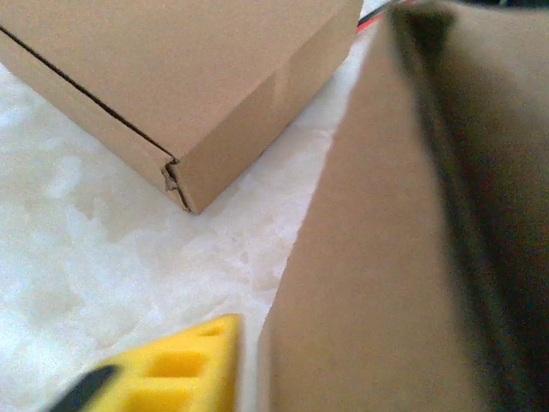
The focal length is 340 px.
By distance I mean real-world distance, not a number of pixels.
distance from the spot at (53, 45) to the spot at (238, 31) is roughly 3.3 in
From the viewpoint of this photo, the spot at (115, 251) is 6.5 in away.
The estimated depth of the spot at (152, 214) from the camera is 6.9 in.
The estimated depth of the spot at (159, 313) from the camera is 6.1 in.
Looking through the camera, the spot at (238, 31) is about 6.3 in away.
